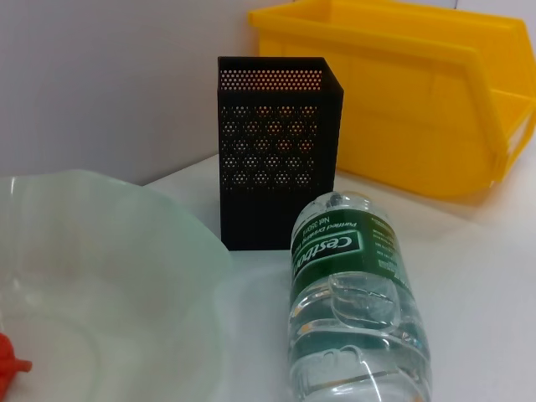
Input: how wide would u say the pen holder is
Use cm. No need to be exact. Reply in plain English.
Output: The pen holder: about 7 centimeters.
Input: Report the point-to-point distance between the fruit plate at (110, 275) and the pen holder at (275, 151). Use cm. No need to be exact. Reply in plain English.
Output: I get 12 centimeters.
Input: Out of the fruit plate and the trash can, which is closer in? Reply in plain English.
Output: the fruit plate
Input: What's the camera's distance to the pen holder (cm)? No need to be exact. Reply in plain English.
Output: The pen holder sits about 30 centimeters away.
